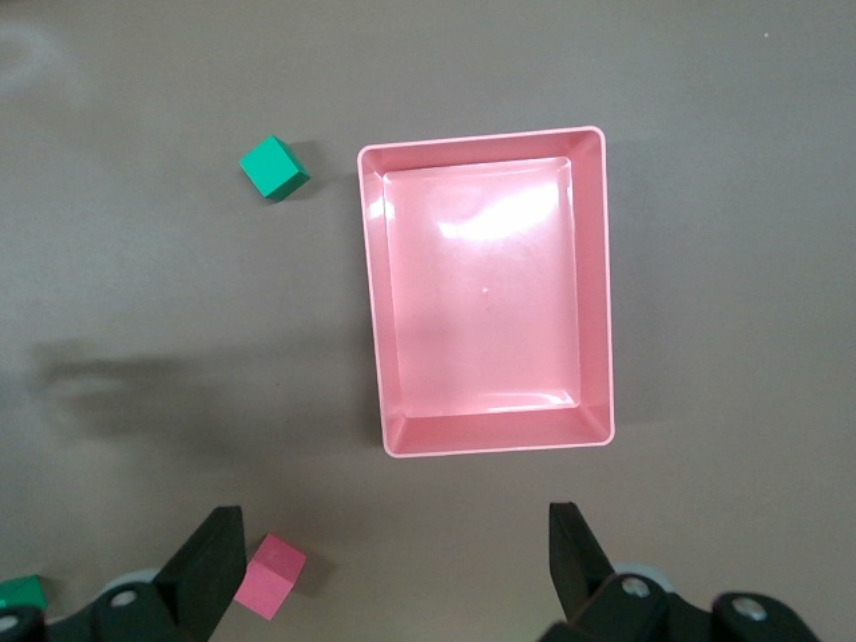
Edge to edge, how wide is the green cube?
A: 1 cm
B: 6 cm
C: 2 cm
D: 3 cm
B
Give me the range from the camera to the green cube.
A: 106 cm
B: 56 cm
B
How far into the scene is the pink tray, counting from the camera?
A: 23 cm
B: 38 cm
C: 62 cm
C
